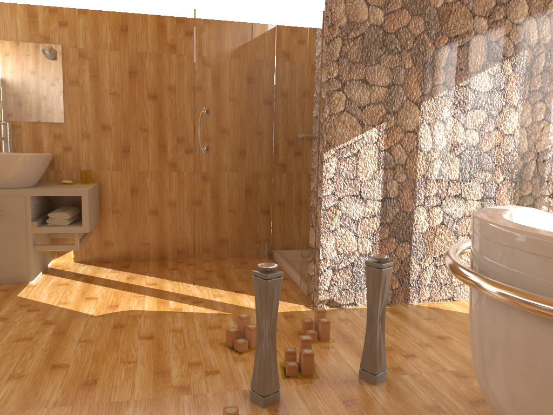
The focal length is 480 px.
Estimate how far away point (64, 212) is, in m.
3.06
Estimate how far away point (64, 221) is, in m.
3.06
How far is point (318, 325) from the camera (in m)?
2.13
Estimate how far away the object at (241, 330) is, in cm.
208.4
